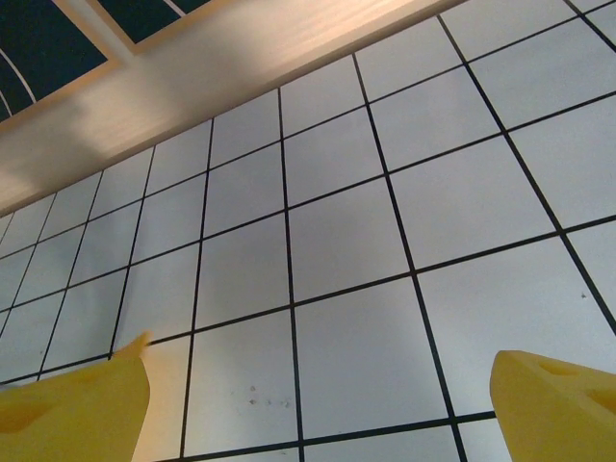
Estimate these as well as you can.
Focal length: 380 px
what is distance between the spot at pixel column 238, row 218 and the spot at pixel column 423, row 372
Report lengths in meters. 0.231
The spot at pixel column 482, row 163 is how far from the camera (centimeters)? 30.3
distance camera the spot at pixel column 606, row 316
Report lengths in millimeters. 217
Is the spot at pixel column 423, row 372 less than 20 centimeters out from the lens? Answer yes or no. No.
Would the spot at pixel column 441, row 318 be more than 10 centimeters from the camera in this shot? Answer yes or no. Yes.
